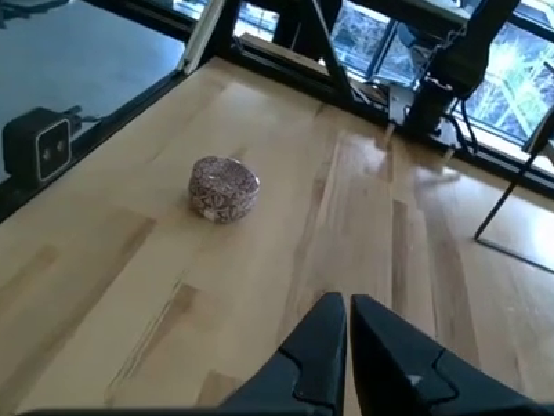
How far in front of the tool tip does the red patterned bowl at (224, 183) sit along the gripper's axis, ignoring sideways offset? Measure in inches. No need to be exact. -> Roughly 12 in ahead of the tips.
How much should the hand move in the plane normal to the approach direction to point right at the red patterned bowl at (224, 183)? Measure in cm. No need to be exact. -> Go 9 cm left and 5 cm down.
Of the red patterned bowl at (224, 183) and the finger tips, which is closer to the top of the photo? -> The red patterned bowl at (224, 183) is closer to the top edge than the finger tips.
